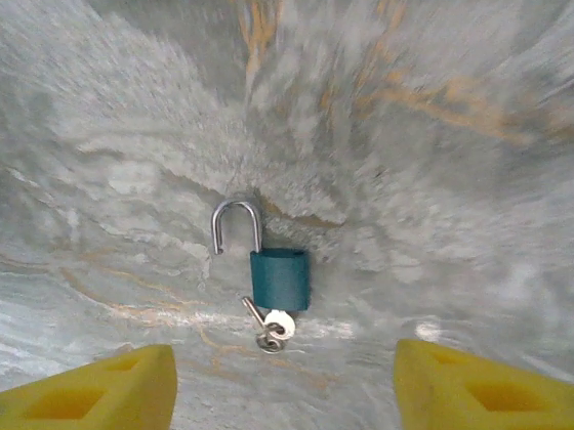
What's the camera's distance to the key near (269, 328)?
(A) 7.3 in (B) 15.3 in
(A)

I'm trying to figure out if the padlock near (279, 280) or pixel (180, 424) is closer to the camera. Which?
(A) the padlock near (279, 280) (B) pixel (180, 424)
(A)

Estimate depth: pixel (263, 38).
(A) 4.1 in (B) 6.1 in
(B)

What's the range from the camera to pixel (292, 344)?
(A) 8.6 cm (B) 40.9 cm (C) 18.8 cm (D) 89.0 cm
(C)

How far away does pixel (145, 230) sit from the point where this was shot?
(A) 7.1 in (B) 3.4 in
(A)

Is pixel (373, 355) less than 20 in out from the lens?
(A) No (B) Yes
(B)

